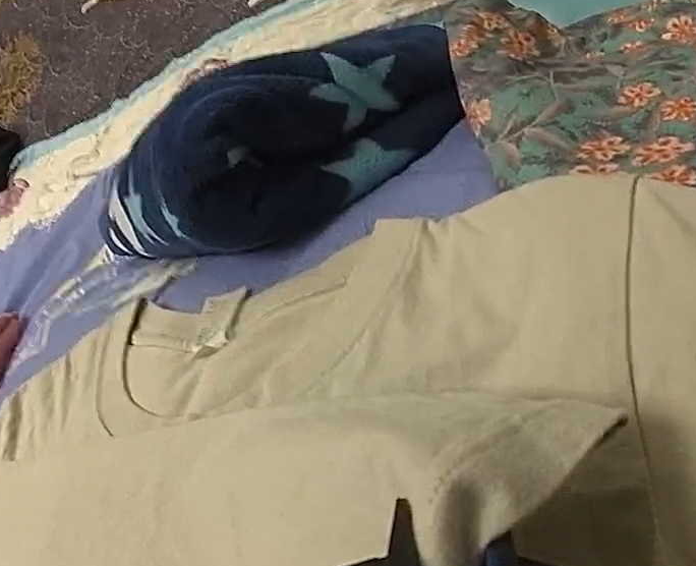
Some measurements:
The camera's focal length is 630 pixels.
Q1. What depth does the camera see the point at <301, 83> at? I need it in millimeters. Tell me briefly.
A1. I'd say 315 mm.

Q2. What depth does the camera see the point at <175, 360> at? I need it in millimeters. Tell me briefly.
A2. I'd say 293 mm.

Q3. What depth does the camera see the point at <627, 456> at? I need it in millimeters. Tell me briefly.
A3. I'd say 142 mm.

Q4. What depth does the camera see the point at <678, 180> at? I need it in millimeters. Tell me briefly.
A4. I'd say 180 mm.

